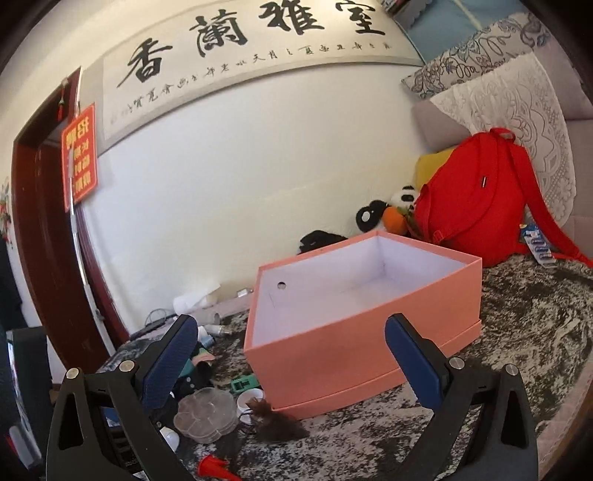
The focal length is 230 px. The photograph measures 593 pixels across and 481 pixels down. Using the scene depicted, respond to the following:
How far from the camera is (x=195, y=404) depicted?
25.8 centimetres

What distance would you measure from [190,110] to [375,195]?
0.83 m

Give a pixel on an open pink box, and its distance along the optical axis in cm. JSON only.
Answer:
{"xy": [363, 344], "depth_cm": 21.3}

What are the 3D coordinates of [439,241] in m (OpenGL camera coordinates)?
(0.377, 0.028, -0.487)

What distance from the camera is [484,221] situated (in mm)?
396

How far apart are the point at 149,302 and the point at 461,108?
56.35 inches

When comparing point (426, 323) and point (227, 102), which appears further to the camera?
point (227, 102)

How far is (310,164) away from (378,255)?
0.46 m

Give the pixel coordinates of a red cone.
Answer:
(213,470)

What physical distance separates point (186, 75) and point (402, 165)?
3.361 feet

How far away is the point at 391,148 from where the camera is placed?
830 mm

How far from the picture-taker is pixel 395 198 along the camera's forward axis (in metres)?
0.75

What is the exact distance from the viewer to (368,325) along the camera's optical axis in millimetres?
209

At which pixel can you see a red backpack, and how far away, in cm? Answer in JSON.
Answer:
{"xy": [478, 207], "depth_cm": 41.2}

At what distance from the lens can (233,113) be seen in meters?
0.74

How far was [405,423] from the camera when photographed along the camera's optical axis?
169 mm

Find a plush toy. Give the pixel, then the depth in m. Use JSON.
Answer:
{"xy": [389, 214], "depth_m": 0.677}

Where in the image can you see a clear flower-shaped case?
[206,414]

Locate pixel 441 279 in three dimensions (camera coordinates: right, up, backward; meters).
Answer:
(0.165, -0.030, -0.209)

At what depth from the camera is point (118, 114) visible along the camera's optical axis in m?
0.66

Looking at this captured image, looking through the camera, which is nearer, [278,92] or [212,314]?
[212,314]
